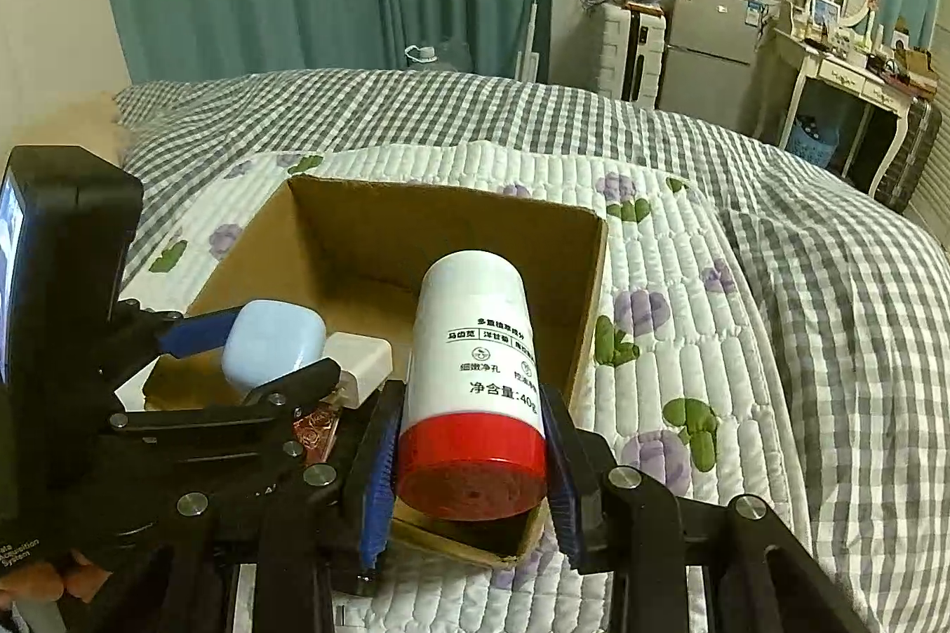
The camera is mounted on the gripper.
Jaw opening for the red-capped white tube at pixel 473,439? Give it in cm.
3.3
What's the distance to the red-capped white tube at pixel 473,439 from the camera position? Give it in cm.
9.0
